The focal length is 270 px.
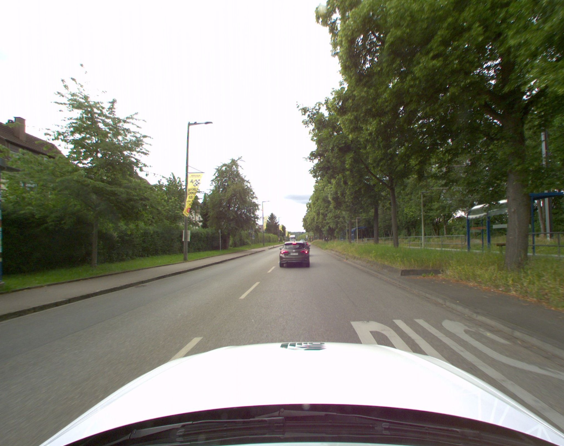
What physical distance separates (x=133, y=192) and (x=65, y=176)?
251cm

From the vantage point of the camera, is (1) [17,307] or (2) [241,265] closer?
(1) [17,307]

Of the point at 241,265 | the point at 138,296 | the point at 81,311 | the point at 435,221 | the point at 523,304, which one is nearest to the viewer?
the point at 523,304

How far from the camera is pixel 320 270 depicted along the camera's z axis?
1358 centimetres

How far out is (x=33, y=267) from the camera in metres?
13.7

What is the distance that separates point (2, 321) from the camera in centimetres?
616

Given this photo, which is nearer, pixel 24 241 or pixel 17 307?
pixel 17 307

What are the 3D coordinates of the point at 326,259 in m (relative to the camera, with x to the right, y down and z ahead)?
(3.65, 2.91, 21.18)

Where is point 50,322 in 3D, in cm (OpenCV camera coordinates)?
(-491, 209, 598)

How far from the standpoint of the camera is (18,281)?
404 inches

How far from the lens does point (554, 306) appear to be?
4.89 m

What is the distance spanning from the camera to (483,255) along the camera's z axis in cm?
843

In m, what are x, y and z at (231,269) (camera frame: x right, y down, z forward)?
(-2.84, 2.69, 15.64)

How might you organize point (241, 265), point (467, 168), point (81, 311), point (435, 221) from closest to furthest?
point (81, 311) → point (467, 168) → point (241, 265) → point (435, 221)

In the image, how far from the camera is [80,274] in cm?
1239

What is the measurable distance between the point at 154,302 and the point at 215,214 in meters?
32.1

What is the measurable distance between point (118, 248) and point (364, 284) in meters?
17.3

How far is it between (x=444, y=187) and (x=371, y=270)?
15.9ft

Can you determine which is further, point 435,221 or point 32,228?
point 435,221

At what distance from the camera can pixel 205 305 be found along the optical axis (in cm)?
687

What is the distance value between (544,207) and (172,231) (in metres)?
34.5

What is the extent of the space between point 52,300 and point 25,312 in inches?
39.6

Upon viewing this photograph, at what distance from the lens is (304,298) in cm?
709
